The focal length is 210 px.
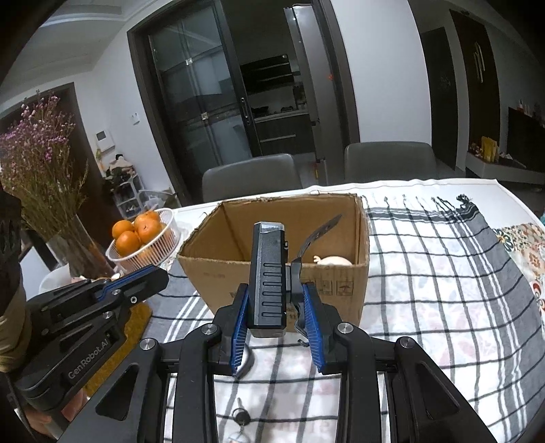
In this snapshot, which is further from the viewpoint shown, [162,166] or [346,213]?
[162,166]

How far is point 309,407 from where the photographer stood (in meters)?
0.194

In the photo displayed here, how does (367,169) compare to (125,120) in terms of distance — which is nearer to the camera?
(367,169)

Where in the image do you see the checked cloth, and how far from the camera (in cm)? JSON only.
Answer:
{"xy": [443, 290], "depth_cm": 26.6}

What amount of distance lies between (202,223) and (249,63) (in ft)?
11.486

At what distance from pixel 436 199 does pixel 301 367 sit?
0.556 meters

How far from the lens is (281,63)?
8.104 ft

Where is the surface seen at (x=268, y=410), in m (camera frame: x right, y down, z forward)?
(-0.009, 0.225, 0.199)

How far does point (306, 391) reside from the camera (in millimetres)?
214

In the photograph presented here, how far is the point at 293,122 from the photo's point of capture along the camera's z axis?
2930 mm

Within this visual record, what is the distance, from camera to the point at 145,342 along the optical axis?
62 millimetres

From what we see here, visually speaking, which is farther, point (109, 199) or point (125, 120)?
point (109, 199)

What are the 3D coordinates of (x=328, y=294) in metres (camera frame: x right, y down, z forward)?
(0.055, 0.062, 0.206)

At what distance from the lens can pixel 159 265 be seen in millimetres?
507

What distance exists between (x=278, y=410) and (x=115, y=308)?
232 millimetres

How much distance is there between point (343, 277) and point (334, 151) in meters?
1.593

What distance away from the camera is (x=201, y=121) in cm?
140.9

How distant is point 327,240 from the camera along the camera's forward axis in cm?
34.2
